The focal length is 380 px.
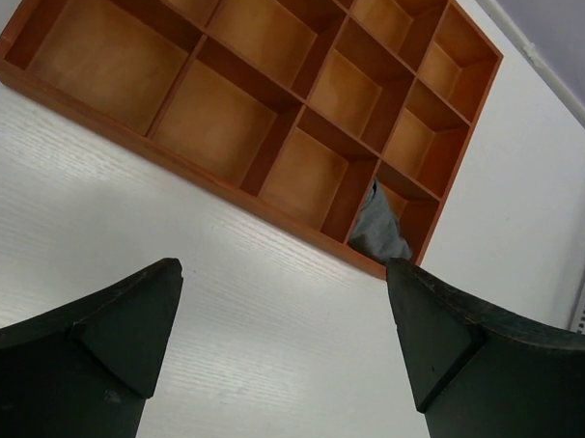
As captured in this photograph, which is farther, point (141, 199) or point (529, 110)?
point (529, 110)

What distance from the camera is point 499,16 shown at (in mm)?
455

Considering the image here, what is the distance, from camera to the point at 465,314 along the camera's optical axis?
86mm

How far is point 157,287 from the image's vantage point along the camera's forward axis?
0.126 metres

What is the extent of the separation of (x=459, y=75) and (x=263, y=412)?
40.1 cm

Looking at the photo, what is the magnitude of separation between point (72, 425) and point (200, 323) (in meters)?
0.236

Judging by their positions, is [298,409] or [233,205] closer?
[233,205]

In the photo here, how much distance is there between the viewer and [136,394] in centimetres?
10.9

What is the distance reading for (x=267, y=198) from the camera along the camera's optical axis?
32.2cm

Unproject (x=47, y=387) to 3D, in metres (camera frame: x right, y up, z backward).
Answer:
(-0.047, -0.032, -0.071)

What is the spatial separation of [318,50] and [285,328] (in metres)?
0.244

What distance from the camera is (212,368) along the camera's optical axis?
0.317m

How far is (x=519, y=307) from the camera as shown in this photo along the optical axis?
503 millimetres

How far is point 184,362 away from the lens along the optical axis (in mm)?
306

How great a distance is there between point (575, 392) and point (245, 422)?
1.089 feet

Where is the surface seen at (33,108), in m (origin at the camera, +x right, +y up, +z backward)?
(-0.172, 0.073, -0.252)

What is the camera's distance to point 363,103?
0.360m

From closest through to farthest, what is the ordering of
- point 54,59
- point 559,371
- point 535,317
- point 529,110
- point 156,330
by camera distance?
point 559,371 → point 156,330 → point 54,59 → point 529,110 → point 535,317

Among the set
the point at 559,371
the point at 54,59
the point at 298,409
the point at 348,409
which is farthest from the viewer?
the point at 348,409

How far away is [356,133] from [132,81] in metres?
0.196

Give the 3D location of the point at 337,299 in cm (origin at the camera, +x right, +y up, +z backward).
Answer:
(4.4, -7.9, -36.9)

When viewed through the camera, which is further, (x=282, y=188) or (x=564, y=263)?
(x=564, y=263)

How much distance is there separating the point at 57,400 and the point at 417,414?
0.445m
